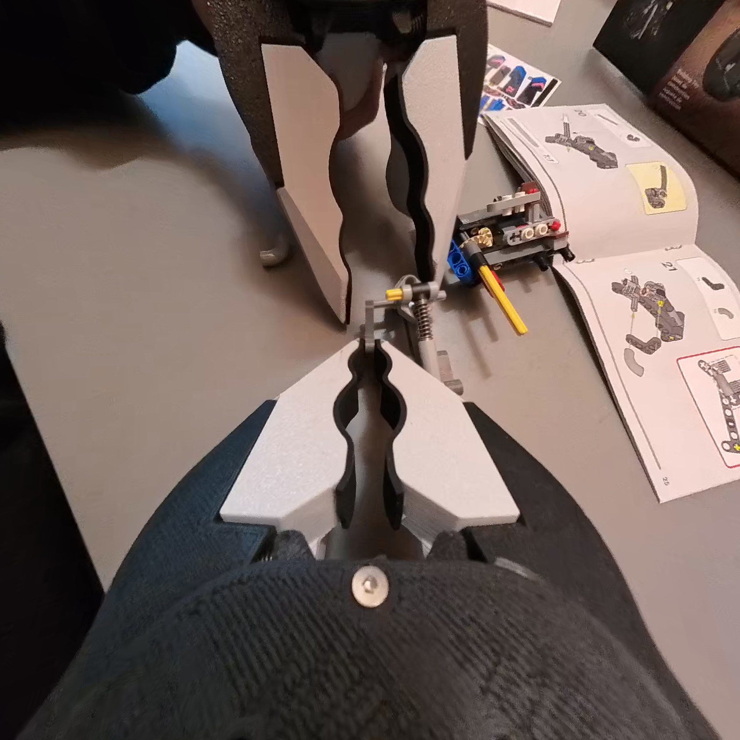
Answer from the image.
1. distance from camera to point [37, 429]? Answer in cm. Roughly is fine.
14
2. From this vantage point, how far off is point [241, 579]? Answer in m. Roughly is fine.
0.05
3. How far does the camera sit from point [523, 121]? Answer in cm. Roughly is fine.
22
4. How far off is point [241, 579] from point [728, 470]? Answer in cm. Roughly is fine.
23
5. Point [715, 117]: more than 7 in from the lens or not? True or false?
true
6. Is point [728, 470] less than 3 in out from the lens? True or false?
false
